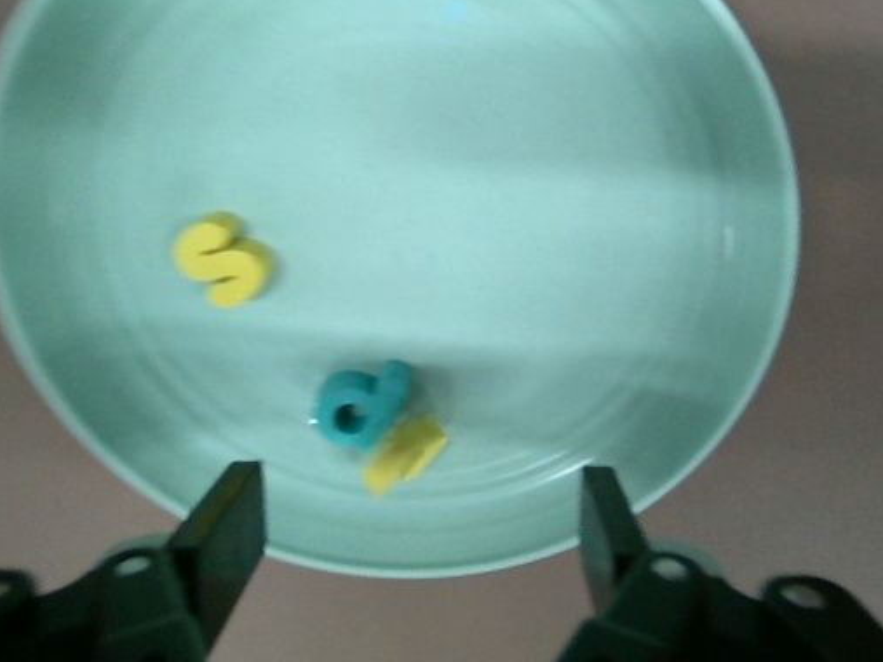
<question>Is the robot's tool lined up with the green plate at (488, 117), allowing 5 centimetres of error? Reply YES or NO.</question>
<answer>NO</answer>
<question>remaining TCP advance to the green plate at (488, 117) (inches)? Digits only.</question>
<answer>0.7</answer>
